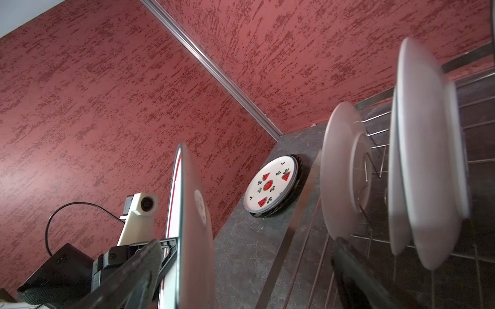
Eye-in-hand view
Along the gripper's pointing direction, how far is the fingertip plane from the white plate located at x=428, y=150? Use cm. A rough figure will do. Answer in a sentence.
It's 3 cm.
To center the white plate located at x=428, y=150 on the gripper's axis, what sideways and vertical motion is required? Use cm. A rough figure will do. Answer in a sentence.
You'd move 12 cm to the right and 4 cm up.
